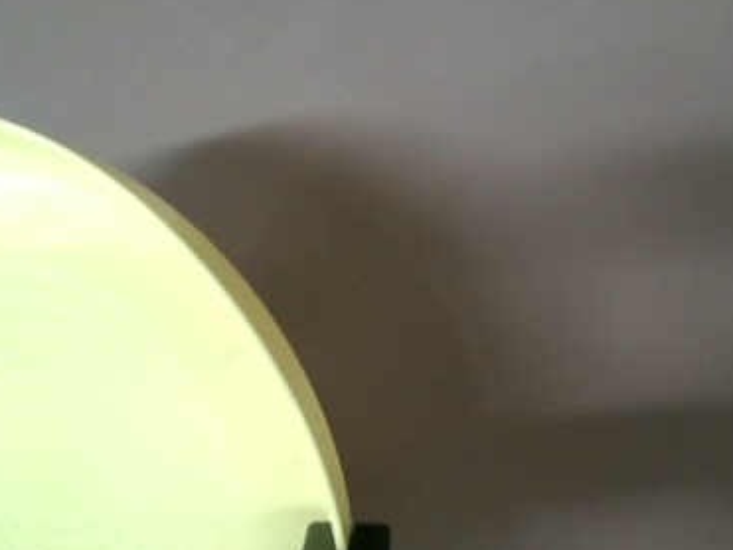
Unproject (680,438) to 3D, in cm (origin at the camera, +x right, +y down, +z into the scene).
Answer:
(9.1, 4.7, 21.5)

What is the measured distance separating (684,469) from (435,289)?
9.0 cm

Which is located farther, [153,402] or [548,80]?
[548,80]

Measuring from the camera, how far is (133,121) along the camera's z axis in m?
0.251

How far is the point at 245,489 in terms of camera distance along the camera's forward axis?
178mm

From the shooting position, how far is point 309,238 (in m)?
0.239

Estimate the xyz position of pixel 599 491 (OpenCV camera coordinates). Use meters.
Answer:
(0.070, 0.065, 0.226)

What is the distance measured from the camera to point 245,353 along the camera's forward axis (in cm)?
17.0

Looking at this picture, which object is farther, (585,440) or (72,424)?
(585,440)

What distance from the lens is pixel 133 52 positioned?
245 millimetres

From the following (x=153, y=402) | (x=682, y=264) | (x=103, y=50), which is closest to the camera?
(x=153, y=402)

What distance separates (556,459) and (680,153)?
0.096 meters

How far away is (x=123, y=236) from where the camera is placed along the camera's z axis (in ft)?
0.573

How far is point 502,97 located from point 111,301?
11.6cm

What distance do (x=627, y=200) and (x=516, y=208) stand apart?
3.0 cm

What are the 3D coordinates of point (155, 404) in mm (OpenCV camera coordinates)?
(-50, 31, 185)

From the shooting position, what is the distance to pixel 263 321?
0.151 m

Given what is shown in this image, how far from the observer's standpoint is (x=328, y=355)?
245 mm

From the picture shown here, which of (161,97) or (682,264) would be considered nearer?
(682,264)

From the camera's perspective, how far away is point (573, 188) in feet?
0.690

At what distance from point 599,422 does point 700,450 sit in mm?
29

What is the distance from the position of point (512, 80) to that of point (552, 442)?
107mm

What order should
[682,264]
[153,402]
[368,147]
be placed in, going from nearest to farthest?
[153,402] < [682,264] < [368,147]
